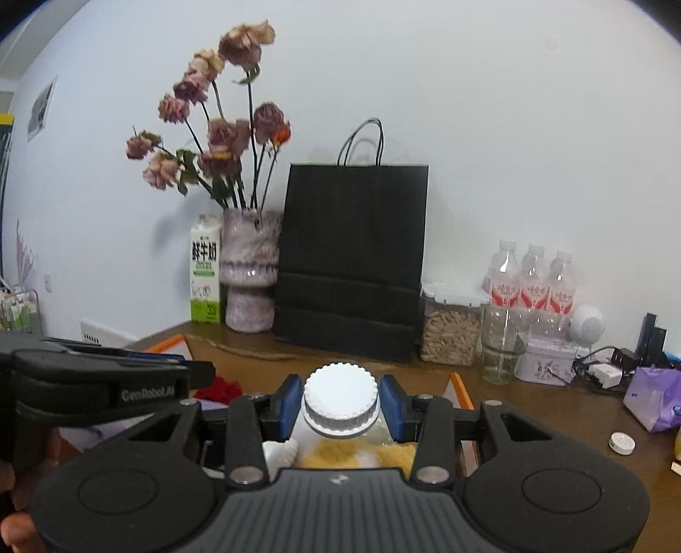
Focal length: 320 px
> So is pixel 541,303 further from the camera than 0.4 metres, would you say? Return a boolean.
True
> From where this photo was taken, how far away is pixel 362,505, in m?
0.048
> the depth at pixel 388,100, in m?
0.549
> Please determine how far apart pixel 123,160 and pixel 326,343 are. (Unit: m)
0.900
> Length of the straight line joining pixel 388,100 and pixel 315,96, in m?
0.163
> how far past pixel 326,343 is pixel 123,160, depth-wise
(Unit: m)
0.206
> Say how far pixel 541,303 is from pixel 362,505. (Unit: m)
0.590
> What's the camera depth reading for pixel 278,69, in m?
0.588
